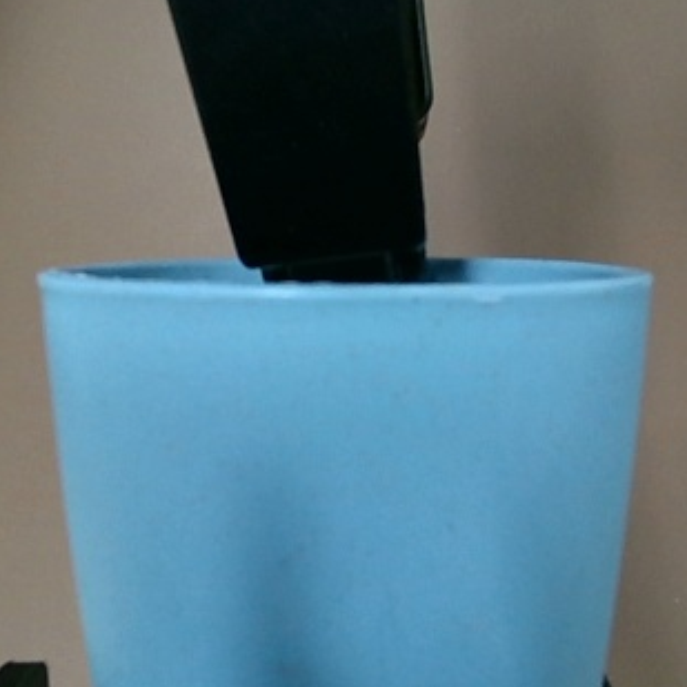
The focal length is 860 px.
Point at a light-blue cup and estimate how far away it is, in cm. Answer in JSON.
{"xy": [345, 492], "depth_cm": 9.5}
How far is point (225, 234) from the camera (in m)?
0.61
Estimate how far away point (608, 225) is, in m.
0.60
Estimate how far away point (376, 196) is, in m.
0.16
